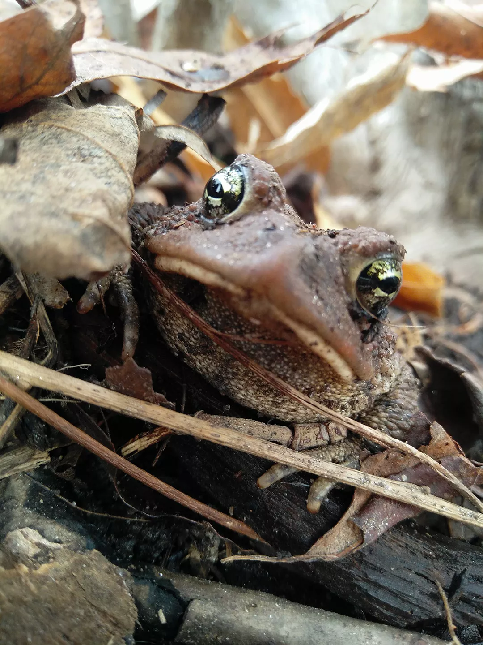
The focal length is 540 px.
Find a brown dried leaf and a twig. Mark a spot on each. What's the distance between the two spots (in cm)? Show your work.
Brown dried leaf: at (198, 61), depth ≈ 10.2 cm
Twig: at (174, 148), depth ≈ 9.3 cm
Gap in the image plane ≈ 1.9 cm
Depth gap = 10.2 - 9.3 = 0.9 cm
Distance = sqrt(gap in the image plane^2 + depth gap^2) = sqrt(1.9^2 + 0.9^2) = 2.1 cm
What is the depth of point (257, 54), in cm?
10.4
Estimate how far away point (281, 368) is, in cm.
7.4
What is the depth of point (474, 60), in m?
0.151
